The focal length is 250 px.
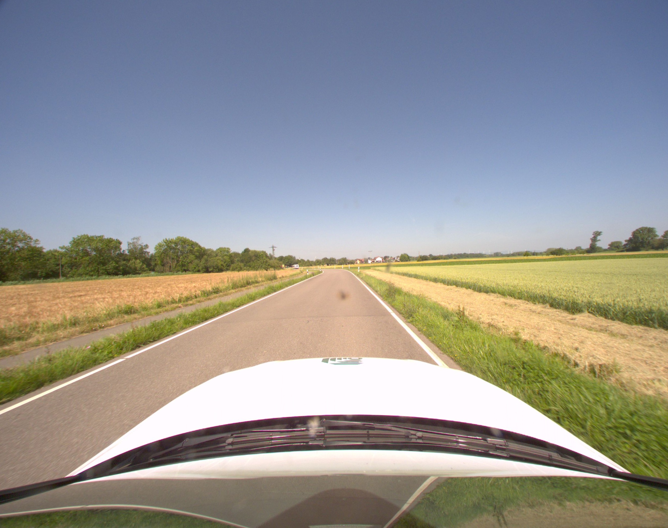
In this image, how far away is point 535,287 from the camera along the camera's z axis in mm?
12069

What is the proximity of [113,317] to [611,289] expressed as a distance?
21.2m

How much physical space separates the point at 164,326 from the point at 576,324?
11726 millimetres

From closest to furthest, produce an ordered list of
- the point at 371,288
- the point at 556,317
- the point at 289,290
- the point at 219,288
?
the point at 556,317, the point at 371,288, the point at 289,290, the point at 219,288

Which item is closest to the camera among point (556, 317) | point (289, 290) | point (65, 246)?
point (556, 317)

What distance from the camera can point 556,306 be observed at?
9675mm

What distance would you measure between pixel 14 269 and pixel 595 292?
104m

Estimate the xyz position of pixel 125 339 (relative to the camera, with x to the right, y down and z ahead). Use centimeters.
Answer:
(-445, 159, 521)

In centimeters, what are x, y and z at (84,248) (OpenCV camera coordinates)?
(-7730, -415, 7604)

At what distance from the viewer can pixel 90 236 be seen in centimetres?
7957

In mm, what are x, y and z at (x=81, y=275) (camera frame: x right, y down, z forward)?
(-77352, 3811, 75071)

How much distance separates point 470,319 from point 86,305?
16.3 m

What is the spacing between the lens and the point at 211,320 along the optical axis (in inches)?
305

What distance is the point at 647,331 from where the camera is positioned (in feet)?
20.5

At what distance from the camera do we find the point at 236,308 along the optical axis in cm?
981

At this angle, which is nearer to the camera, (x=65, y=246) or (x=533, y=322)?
(x=533, y=322)

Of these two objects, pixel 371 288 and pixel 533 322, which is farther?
pixel 371 288

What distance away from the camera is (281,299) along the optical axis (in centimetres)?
1165

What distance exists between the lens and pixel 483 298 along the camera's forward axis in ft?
42.1

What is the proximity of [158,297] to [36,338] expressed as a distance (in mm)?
6682

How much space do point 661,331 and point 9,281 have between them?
312 feet

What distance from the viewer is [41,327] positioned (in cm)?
789

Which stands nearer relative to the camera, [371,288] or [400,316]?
[400,316]
